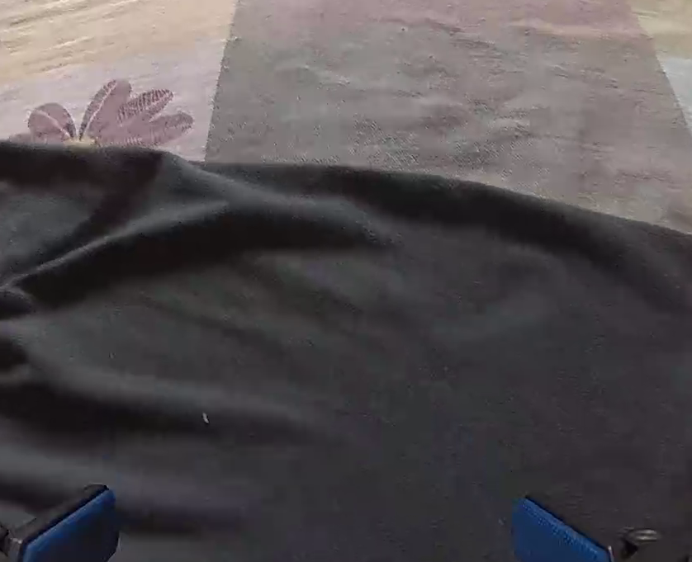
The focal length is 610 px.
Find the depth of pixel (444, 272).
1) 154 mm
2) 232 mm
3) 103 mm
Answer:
2
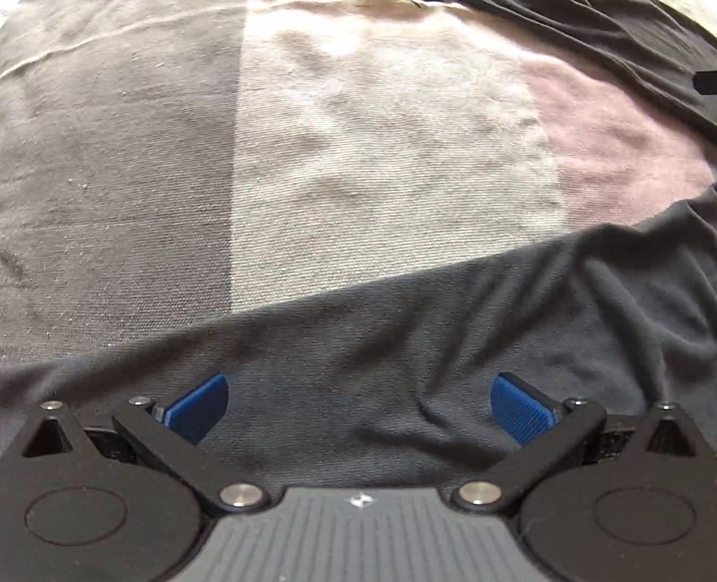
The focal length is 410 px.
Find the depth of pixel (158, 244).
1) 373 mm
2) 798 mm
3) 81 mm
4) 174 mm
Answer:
4
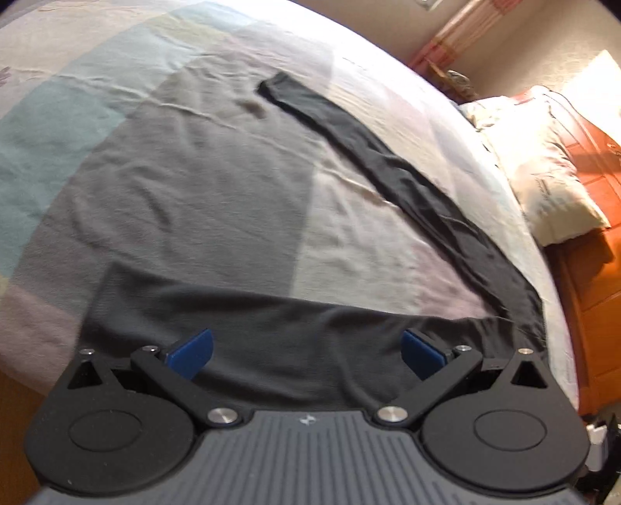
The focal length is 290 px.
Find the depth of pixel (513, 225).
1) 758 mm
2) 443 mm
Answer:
1
